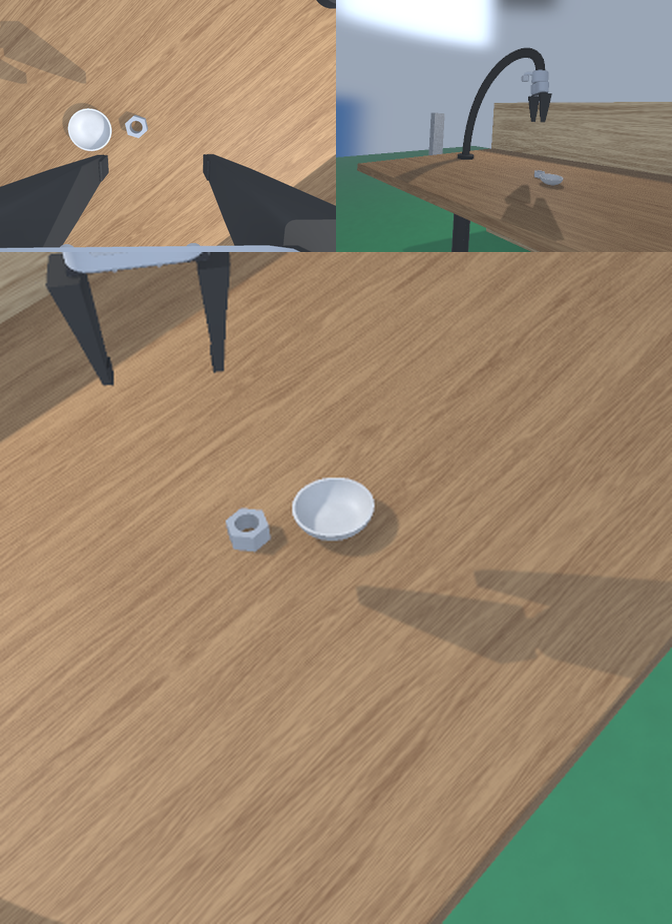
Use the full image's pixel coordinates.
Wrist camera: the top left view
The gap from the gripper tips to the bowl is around 0.255 m.
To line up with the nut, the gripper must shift left.
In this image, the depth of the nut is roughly 0.365 m.
